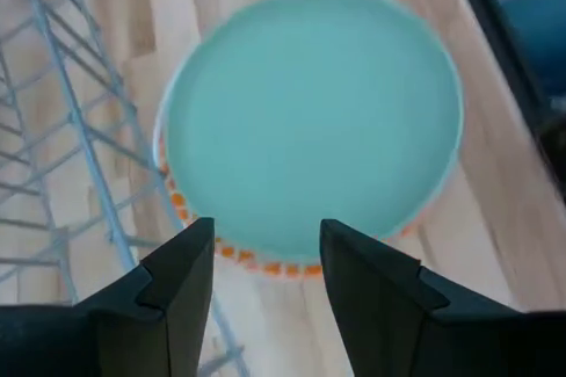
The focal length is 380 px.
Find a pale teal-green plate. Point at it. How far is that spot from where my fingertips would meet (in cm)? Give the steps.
Where the fingertips would meet: pixel (268, 237), depth ~ 11.0 cm
Pale teal-green plate: pixel (311, 116), depth ~ 28.8 cm
Ahead = object depth - fingertip depth = 28.8 - 11.0 = 17.8 cm
Right of the fingertips ~ 5.0 cm
Down from the fingertips ~ -6.1 cm
Straight-line distance = sqrt(ahead**2 + right**2 + down**2) = sqrt(17.8**2 + 5.0**2 + (-6.1)**2) = 19.5 cm
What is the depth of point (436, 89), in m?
0.241
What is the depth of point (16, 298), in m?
0.345
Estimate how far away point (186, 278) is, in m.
0.069
